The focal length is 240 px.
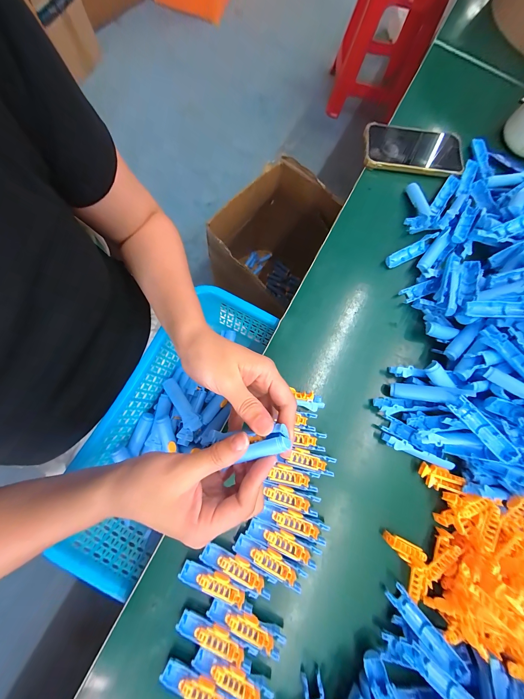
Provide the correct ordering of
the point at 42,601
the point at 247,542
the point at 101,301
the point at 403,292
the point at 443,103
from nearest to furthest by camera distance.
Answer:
the point at 247,542
the point at 101,301
the point at 403,292
the point at 443,103
the point at 42,601

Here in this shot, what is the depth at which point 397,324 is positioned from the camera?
32.2 cm

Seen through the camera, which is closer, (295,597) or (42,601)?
(295,597)

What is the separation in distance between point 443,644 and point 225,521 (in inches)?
10.20

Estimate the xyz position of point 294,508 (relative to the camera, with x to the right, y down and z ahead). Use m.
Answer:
(0.034, 0.166, 0.250)

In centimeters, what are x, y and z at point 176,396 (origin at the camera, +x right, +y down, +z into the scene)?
(-11.7, 6.6, 33.1)

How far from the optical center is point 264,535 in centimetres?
24.3

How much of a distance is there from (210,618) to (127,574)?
0.372 ft

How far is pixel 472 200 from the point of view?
14.13 inches

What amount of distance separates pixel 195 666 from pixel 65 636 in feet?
4.299

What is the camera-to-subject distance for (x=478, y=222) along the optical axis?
328 mm

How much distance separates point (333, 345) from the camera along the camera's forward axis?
0.302 metres

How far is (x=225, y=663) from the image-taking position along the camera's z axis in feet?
0.726

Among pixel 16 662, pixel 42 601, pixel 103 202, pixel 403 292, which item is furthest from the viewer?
pixel 42 601

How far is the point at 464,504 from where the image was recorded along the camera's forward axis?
25.1 cm

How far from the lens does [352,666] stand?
0.239 m

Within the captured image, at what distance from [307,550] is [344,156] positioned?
189.8cm

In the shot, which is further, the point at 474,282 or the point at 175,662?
the point at 474,282

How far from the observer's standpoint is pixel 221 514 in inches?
6.71

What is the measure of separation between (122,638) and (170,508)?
0.609ft

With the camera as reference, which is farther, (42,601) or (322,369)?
(42,601)

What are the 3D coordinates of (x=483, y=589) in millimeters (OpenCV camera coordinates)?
(208, 226, 225)

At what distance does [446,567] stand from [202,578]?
0.248m
